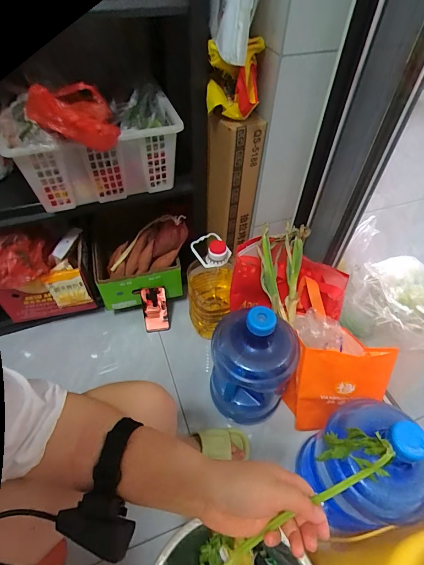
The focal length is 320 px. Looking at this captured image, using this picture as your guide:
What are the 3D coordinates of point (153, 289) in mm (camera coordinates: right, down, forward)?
(-178, 23, 985)

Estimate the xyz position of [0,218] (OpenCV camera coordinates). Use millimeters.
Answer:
(-493, -150, 750)

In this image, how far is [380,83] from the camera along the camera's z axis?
0.676 metres

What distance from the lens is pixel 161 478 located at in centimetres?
31.1

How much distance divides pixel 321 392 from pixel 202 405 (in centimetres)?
33.9

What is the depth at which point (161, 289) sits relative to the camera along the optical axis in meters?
0.987

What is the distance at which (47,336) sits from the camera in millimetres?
1086

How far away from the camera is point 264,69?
0.654 m

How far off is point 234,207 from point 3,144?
519 millimetres

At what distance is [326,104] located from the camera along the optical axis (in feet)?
2.307

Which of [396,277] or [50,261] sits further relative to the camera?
[396,277]

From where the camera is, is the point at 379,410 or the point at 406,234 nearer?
the point at 379,410

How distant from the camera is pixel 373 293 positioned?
1144mm

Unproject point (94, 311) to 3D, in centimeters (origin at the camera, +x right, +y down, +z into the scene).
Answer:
(-39.9, 9.9, 109.5)

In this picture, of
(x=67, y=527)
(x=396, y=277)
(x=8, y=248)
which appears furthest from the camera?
(x=396, y=277)

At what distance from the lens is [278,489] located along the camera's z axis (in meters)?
0.299

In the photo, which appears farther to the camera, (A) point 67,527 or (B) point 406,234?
(B) point 406,234

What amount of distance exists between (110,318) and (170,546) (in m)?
0.725

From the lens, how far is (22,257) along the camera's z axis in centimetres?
81.6

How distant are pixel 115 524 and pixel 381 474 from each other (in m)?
0.439

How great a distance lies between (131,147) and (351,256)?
91.2 cm

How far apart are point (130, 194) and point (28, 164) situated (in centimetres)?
22.9

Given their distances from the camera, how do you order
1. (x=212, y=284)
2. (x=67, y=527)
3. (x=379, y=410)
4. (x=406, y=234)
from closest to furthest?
(x=67, y=527)
(x=379, y=410)
(x=212, y=284)
(x=406, y=234)
